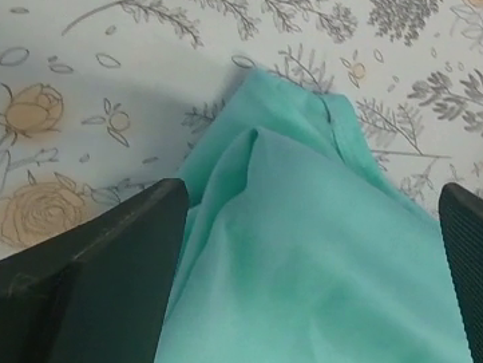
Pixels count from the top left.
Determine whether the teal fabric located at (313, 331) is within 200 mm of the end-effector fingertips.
Yes

